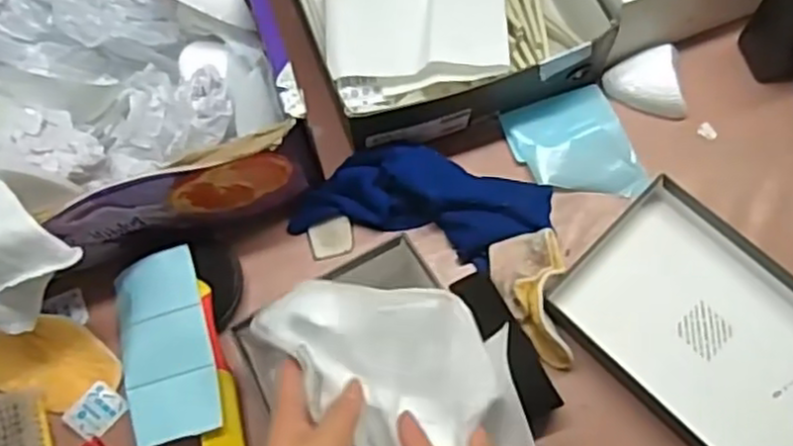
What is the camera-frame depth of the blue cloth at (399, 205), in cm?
66.5
